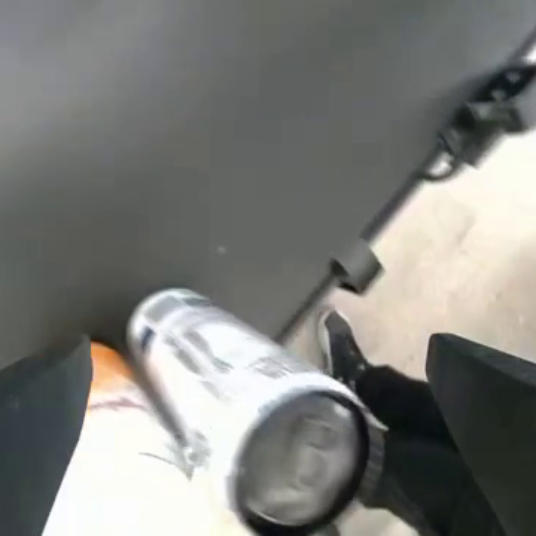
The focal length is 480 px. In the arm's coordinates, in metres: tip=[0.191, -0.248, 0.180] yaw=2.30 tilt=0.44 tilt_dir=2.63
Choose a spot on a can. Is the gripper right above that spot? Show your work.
Can: pixel (271, 419)
Spot straight below the gripper: (102, 246)
Offset right in the picture ≈ 0.020 m
Offset up in the picture ≈ -0.033 m
Picture right, in the arm's axes = (cos(yaw), sin(yaw)) = (cos(2.30), sin(2.30)) = (-0.666, 0.746)
Picture up, in the arm's axes = (-sin(yaw), cos(yaw)) = (-0.746, -0.666)
Move = offset right · picture right + offset up · picture up = 0.020 · (-0.666, 0.746) + (-0.033) · (-0.746, -0.666) = (0.011, 0.037) m
New position = tip + move = (0.191, -0.248) + (0.011, 0.037) = (0.202, -0.211) m
Distance to move = √(0.011² + 0.037²) = 0.039 m
Lined up (within 0.02 m)? 0.039 ≥ 0.02, so no
